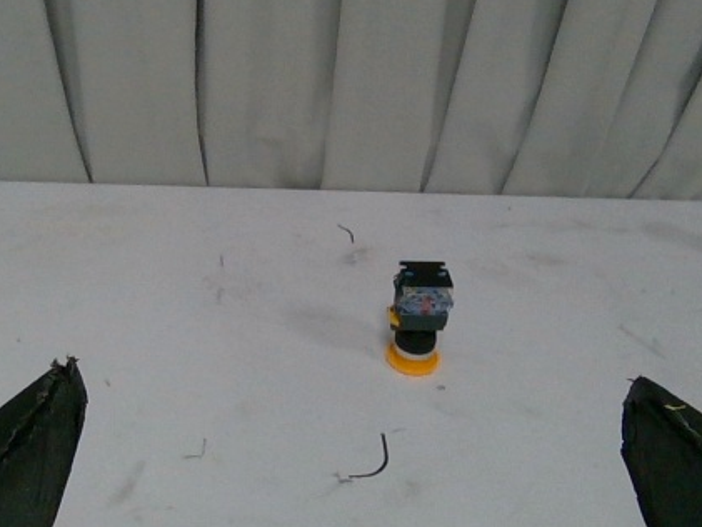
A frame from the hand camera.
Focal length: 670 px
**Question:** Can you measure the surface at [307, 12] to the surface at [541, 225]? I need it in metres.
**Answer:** approx. 0.309 m

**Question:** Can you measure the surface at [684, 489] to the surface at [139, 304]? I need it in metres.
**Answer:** approx. 0.479 m

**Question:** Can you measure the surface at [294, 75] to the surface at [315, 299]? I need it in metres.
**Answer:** approx. 0.218 m

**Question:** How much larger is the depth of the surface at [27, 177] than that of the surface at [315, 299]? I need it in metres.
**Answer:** approx. 0.114 m

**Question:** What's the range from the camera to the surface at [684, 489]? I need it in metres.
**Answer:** approx. 0.092 m

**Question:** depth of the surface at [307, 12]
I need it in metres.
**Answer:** approx. 0.578 m

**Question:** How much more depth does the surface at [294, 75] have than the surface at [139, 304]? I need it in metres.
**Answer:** approx. 0.095 m

